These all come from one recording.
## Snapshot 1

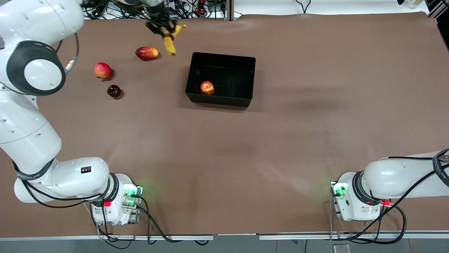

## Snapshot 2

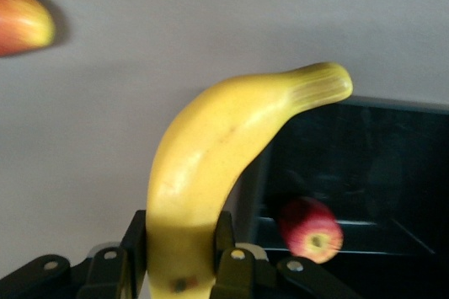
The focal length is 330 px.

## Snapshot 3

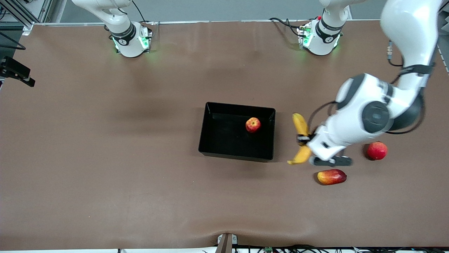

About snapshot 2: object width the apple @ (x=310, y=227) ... 6.5 centimetres
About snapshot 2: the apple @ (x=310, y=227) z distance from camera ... 36.3 centimetres
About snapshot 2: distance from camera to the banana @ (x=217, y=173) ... 13.0 centimetres
